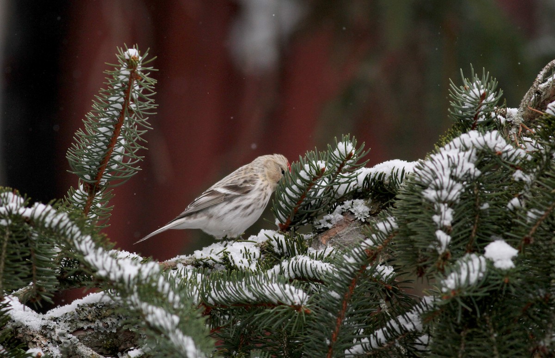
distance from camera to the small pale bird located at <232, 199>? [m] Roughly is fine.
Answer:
The depth is 0.51m.
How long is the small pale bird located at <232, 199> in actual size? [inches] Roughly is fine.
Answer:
I'd guess 5in.
